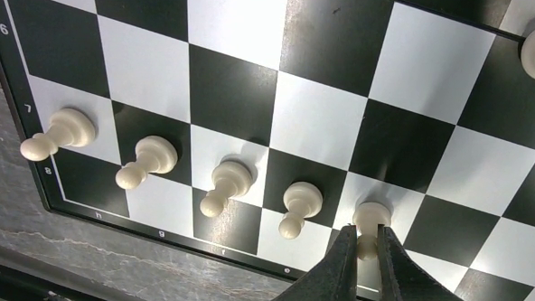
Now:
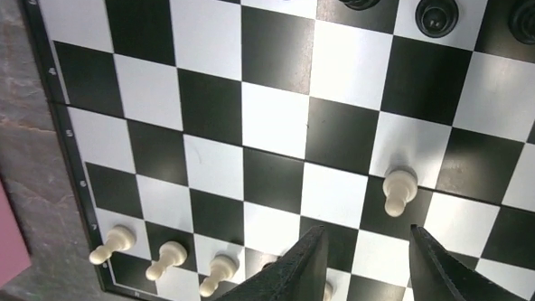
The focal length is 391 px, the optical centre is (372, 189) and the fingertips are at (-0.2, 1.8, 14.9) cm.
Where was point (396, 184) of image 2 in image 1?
out of view
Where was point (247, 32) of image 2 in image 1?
out of view
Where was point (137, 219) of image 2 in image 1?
[100, 97]
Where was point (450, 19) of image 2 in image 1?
out of view
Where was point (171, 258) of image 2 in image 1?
[154, 160]
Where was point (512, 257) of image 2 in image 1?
out of view
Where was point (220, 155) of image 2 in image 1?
out of view
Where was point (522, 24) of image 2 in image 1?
out of view
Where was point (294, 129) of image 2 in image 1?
out of view
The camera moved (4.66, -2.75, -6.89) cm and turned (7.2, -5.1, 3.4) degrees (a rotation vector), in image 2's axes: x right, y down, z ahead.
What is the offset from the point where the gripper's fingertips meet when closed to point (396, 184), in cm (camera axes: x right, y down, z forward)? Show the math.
Same point in image 1: out of view, so can't triangulate
Depth ≈ 17.4 cm
Right of the camera = (x − centre x) × depth ÷ focal length = (396 − 372) × 17.4 ÷ 391 = 1.1 cm
Down from the camera = (y − centre y) × depth ÷ focal length = (184 − 189) × 17.4 ÷ 391 = -0.2 cm
From the fingertips = (right, down, depth) − fingertips = (1.1, -0.2, 17.4) − (-0.2, 1.8, 14.9) = (1.3, -2.0, 2.5) cm
Between the fingers? no
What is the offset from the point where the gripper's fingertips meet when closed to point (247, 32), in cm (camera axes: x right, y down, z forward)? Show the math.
Same point in image 1: out of view, so can't triangulate
Depth ≈ 16.1 cm
Right of the camera = (x − centre x) × depth ÷ focal length = (247 − 372) × 16.1 ÷ 391 = -5.1 cm
Down from the camera = (y − centre y) × depth ÷ focal length = (32 − 189) × 16.1 ÷ 391 = -6.5 cm
From the fingertips = (right, down, depth) − fingertips = (-5.1, -6.5, 16.1) − (-0.2, 1.8, 14.9) = (-4.9, -8.3, 1.2) cm
Between the fingers? no
